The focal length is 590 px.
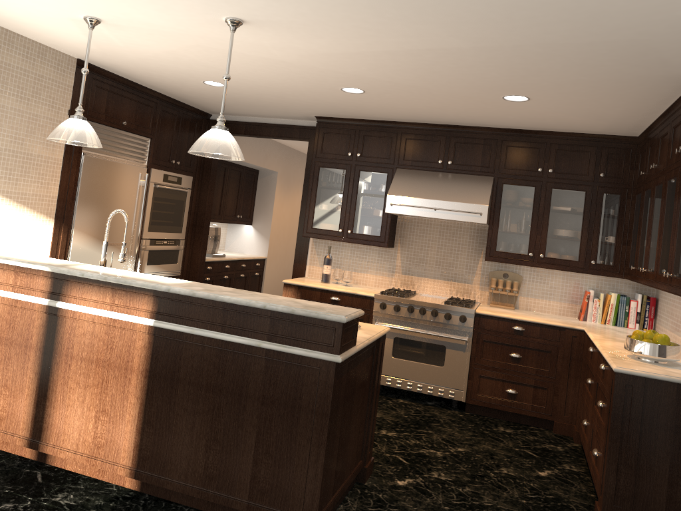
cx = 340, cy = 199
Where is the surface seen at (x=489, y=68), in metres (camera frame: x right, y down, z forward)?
(0.93, -0.82, 3.67)

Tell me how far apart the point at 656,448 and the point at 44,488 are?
10.6 feet

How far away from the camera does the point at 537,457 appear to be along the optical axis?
14.1 ft

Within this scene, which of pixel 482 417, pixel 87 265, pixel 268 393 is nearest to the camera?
pixel 268 393

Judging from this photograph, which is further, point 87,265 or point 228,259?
point 228,259

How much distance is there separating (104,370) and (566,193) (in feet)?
13.4

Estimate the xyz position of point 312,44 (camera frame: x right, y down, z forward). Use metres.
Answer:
(-0.17, -0.96, 3.63)

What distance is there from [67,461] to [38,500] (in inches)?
13.8

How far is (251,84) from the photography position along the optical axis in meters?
4.94

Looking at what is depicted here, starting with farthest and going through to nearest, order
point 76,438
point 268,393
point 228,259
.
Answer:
1. point 228,259
2. point 76,438
3. point 268,393

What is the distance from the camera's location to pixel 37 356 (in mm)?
3243

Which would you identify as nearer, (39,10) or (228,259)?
(39,10)

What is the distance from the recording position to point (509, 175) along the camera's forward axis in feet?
17.9

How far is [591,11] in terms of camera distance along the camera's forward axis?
8.61ft

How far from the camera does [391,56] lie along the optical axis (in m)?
3.68

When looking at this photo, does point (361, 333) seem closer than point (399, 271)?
Yes

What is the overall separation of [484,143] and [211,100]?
2721mm

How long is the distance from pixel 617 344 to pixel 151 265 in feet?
14.1

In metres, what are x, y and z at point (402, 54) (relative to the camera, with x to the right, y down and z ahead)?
(0.38, -0.89, 3.61)

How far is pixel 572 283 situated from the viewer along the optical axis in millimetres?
5516

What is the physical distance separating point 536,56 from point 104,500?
3.29m

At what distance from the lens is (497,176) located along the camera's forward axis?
5501 millimetres

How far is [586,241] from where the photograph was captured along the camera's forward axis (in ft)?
17.2
